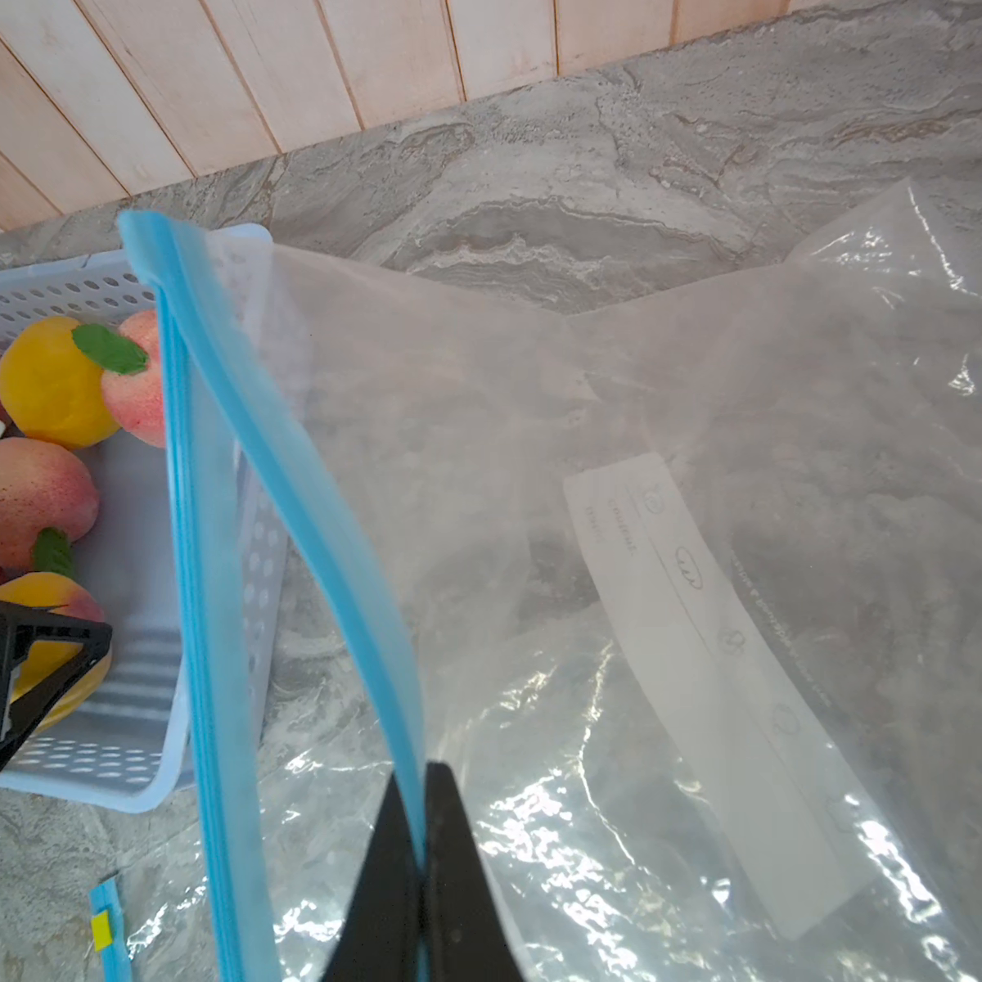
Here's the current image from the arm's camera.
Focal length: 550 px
The white write-on panel is roughly 5.6 cm across.
The z-distance from the camera to the white write-on panel is 24.2 cm.
